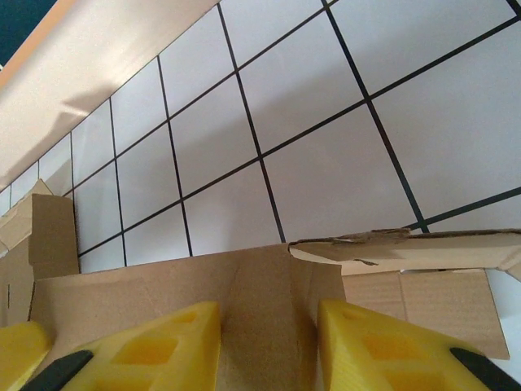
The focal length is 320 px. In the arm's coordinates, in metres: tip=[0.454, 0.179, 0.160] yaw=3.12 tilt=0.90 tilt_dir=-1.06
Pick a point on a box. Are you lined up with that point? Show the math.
Box: pixel (37, 227)
Going straight down, the gripper lands at: (267, 317)
Offset right in the image ≈ -0.381 m
Offset up in the image ≈ 0.084 m
Image right, in the arm's axes = (cos(yaw), sin(yaw)) = (cos(3.12), sin(3.12)) = (-1.000, 0.022)
Image up, in the arm's axes = (-sin(yaw), cos(yaw)) = (-0.022, -1.000)
Move = offset right × image right + offset up × image up = -0.381 × (-1.000, 0.022) + 0.084 × (-0.022, -1.000) = (0.379, -0.092) m
Target = tip + move = (0.454, 0.179) + (0.379, -0.092) = (0.833, 0.087) m
Distance to move = √(0.379² + (-0.092)²) = 0.390 m
Lined up (within 0.02 m)? 0.390 ≥ 0.02, so no
